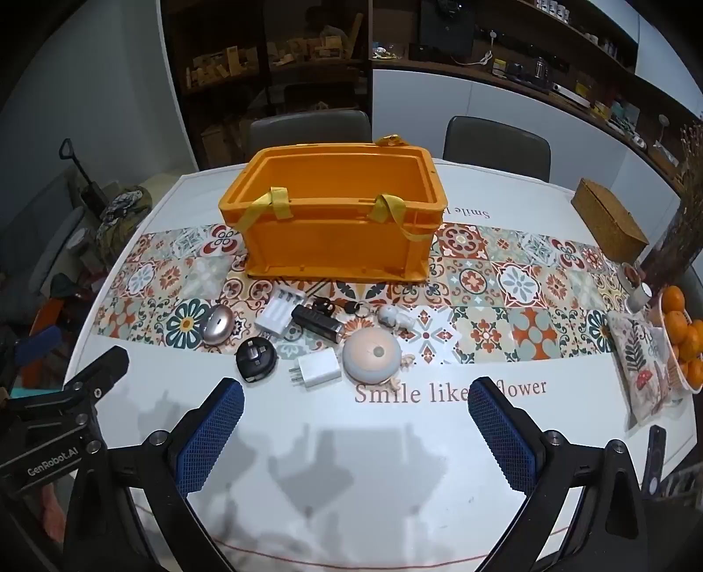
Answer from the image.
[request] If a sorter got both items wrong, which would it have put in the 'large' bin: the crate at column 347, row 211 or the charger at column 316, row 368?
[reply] The charger
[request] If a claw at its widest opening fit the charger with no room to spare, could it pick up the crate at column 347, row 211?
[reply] No
